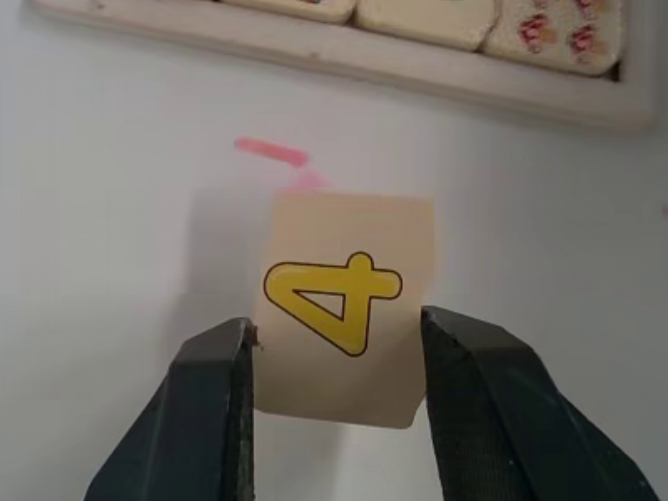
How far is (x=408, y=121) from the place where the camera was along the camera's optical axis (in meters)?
0.134

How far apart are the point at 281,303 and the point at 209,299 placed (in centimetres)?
2.4

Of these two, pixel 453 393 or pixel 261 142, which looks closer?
pixel 453 393

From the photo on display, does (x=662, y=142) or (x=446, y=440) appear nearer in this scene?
(x=446, y=440)

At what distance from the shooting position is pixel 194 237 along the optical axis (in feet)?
0.395

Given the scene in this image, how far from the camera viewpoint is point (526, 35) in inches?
5.48

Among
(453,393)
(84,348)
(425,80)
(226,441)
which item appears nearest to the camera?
(226,441)

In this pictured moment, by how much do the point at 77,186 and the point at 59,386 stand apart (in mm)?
37

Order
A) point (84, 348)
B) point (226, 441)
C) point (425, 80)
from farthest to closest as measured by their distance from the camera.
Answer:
point (425, 80) > point (84, 348) > point (226, 441)

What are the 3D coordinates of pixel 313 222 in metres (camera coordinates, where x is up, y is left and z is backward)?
(0.004, 0.003, -0.101)

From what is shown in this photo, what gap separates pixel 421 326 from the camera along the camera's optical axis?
3.89 inches

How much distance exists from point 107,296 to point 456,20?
0.289 ft

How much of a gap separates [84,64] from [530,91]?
8.9 cm

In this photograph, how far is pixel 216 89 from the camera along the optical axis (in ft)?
0.423

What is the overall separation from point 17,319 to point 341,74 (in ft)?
0.255

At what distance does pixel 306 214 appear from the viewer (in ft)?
0.334

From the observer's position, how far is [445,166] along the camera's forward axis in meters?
0.133

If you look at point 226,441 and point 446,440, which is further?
point 446,440

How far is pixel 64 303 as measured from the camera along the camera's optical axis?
11.3 cm

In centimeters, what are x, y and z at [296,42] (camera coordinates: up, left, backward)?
(4.1, 0.8, -13.2)

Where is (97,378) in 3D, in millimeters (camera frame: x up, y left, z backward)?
(-22, 41, -111)

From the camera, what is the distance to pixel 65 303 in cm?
11.3

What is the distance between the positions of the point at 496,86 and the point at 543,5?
0.071 ft
